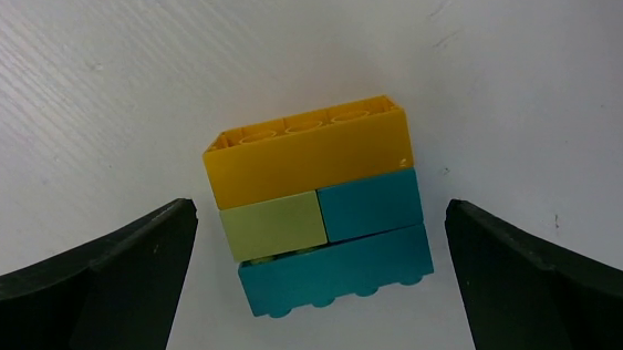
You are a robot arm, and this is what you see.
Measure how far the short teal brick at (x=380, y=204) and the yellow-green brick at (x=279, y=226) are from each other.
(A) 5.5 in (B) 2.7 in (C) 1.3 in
C
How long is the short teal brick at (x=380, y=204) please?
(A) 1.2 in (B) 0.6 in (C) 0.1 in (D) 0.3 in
A
